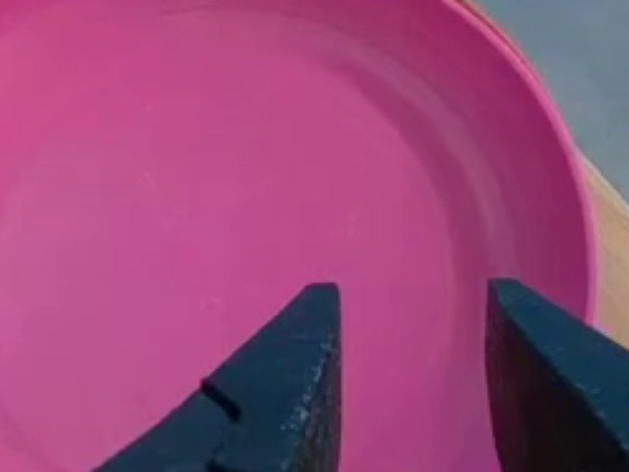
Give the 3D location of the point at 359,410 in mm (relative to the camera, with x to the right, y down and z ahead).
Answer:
(12, 45, 215)

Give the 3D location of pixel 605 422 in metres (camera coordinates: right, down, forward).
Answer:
(0.024, 0.015, 0.069)

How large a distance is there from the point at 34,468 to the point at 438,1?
164 millimetres

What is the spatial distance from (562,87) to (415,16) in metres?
1.24

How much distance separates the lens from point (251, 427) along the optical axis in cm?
6.8

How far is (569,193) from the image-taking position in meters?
0.21

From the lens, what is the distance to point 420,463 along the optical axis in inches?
8.26

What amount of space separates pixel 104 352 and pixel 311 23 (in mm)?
112

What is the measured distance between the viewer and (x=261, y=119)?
23.9cm

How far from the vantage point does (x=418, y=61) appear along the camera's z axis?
0.23 m

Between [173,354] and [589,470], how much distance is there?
6.25 inches

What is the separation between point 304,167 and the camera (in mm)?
235

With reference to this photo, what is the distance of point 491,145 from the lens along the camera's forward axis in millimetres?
226

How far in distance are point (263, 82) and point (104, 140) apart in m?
0.05

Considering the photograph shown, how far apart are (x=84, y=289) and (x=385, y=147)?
92 mm

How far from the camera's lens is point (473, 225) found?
225 mm

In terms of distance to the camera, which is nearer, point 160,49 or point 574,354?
point 574,354

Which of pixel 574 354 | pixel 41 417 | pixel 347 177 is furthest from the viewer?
pixel 347 177

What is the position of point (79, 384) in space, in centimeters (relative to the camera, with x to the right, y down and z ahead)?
(-6.0, 3.8, 21.5)

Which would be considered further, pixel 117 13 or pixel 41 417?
pixel 117 13

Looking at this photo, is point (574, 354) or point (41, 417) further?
point (41, 417)

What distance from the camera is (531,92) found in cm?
21.9

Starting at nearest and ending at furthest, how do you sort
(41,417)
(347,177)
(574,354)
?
(574,354) < (41,417) < (347,177)
